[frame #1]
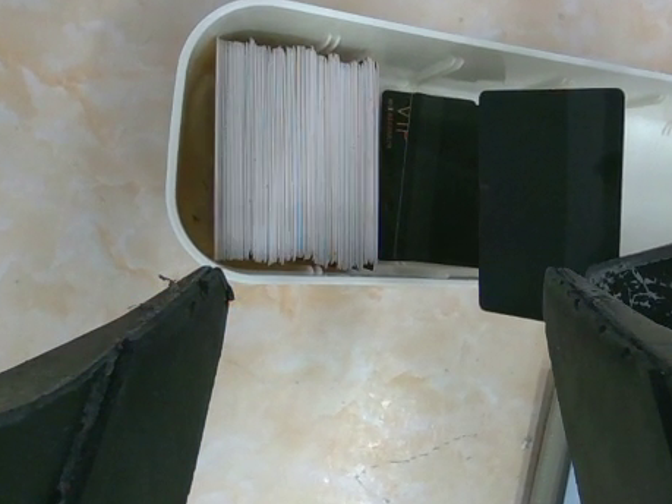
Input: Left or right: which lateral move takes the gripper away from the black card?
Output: Left
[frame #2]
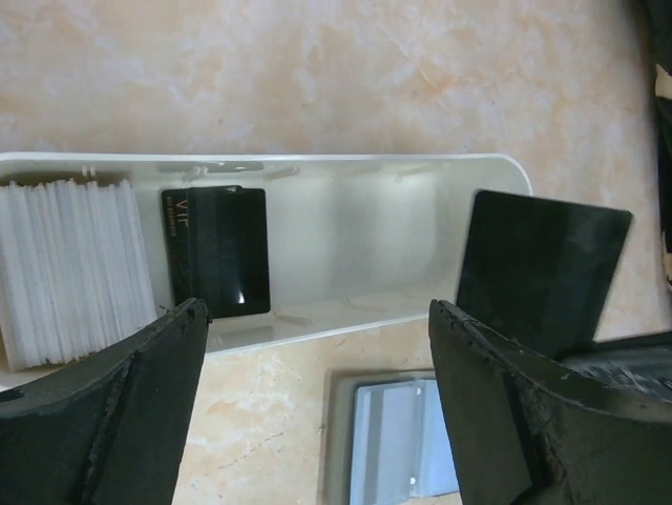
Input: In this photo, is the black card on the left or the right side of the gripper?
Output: Left
